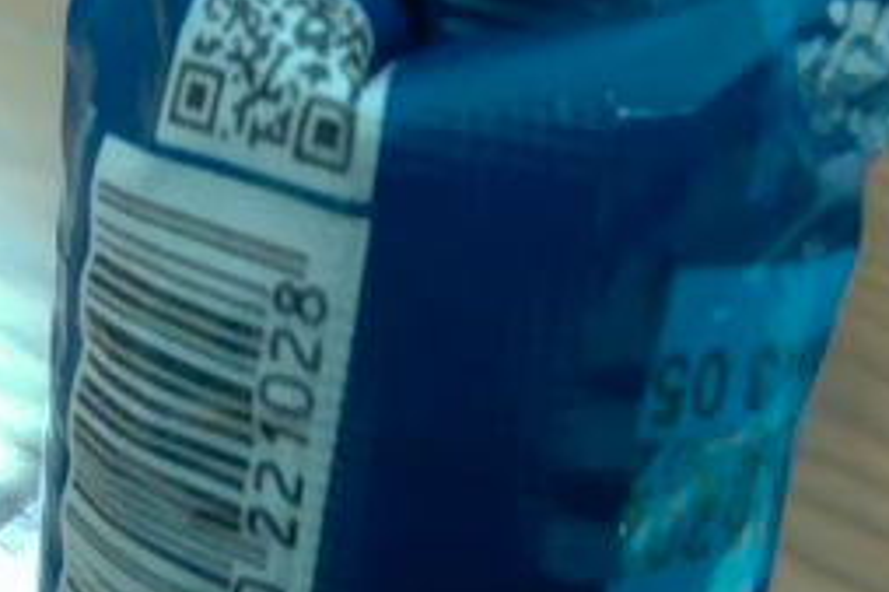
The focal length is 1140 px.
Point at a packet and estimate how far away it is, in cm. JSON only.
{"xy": [470, 155], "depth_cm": 5.4}
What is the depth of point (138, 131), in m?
0.061
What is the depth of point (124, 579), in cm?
6.3
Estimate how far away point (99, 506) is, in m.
0.064
